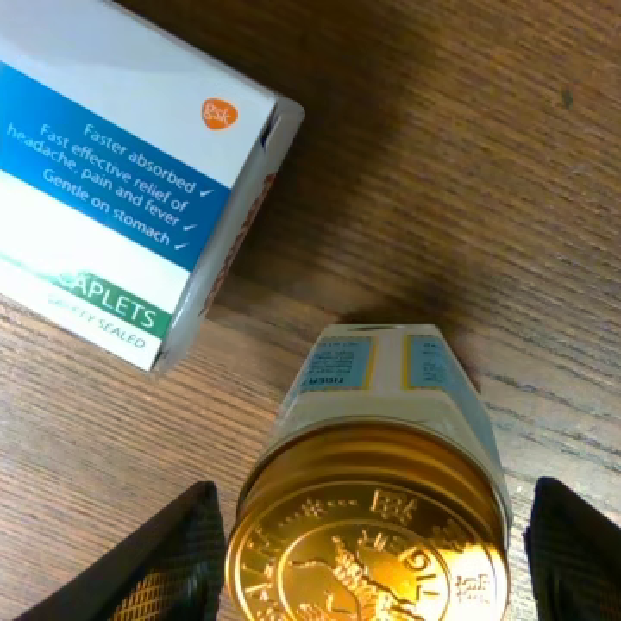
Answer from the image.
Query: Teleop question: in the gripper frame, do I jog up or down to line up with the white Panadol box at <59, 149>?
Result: up
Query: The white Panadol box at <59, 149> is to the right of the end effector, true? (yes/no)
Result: no
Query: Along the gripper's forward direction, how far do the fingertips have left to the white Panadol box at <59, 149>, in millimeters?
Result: 11
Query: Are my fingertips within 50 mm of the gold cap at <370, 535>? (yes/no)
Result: yes
